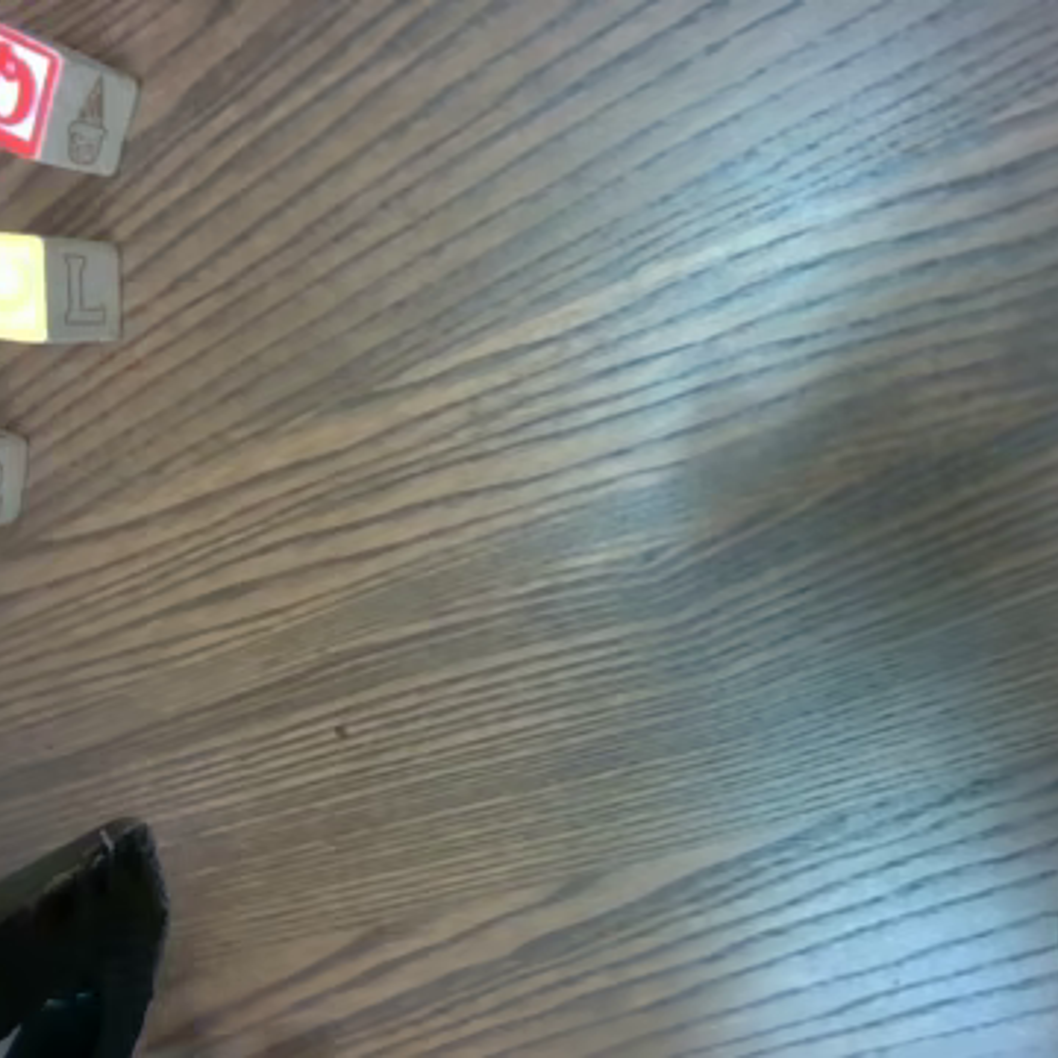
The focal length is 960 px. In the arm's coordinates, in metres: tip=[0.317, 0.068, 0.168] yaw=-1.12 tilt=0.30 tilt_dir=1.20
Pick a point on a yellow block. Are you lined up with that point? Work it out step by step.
Yellow block: at (1, 260)
Where the gripper would land: (743, 519)
Gap right in the image: about -0.208 m
Gap up in the image: about 0.072 m
Image right, in the arm's axes = (cos(yaw), sin(yaw)) = (cos(-1.12), sin(-1.12)) = (0.436, -0.900)
Image up, in the arm's axes = (-sin(yaw), cos(yaw)) = (0.900, 0.436)
Move = gap right * image right + gap up * image up = -0.208 * (0.436, -0.900) + 0.072 * (0.900, 0.436) = (-0.026, 0.219) m
Target = tip + move = (0.317, 0.068) + (-0.026, 0.219) = (0.291, 0.287) m
Distance to move = sqrt((-0.026)^2 + 0.219^2) = 0.221 m
Lined up (within 0.02 m)? 0.221 >= 0.02, so no
